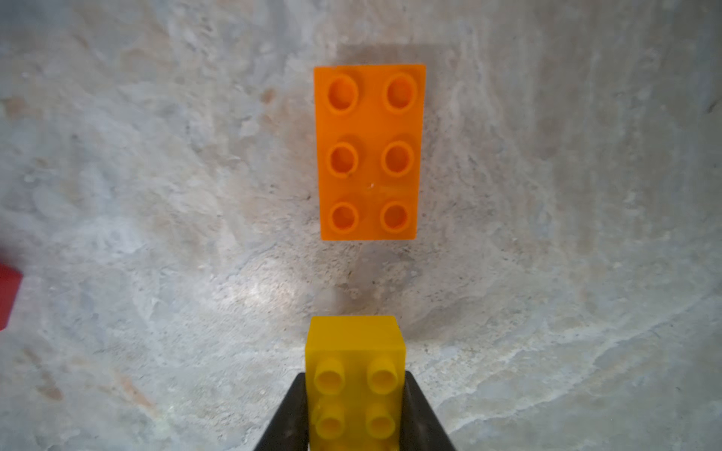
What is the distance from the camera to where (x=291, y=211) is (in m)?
0.101

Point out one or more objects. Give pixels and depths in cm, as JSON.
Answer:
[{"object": "orange brick", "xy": [369, 152], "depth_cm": 7.6}, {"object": "yellow brick", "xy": [353, 336], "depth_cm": 8.5}]

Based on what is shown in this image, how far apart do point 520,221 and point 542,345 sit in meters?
0.058

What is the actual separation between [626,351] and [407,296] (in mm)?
107

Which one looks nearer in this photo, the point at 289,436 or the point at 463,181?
the point at 289,436

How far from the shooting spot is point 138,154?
0.313 ft

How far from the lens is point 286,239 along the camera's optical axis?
0.104 metres

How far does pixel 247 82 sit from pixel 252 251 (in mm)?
59

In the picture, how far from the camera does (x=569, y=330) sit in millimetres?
115

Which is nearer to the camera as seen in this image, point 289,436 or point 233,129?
point 289,436

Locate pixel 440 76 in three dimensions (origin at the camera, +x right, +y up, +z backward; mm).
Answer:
(31, 52, -88)

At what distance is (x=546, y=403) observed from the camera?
12.5 centimetres

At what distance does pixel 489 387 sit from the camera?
0.404 ft

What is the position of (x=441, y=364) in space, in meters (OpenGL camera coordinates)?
(0.043, -0.056, -0.120)

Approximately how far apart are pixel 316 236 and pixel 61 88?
10.2 cm

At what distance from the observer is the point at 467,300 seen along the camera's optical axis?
0.111 metres

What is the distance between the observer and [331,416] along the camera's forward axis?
0.078 meters

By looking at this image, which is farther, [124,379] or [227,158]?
[124,379]
